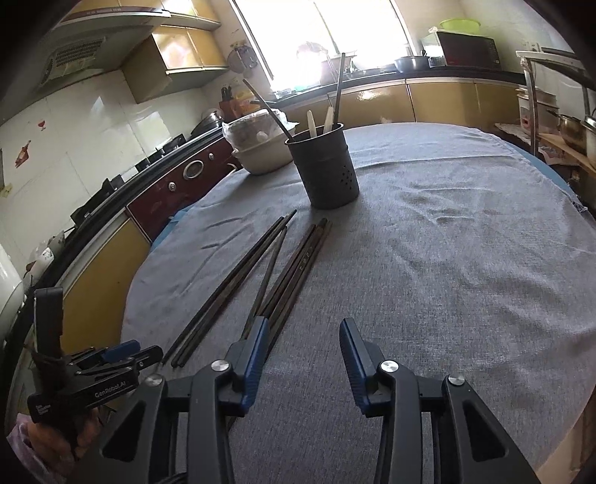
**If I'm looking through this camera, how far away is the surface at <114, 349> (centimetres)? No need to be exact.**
19 cm

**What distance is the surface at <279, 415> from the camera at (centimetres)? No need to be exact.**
13 cm

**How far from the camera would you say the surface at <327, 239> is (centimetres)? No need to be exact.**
26 cm

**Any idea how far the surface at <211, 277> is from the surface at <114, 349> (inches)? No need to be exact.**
7 in

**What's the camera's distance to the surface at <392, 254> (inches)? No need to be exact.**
8 in

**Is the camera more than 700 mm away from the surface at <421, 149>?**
no

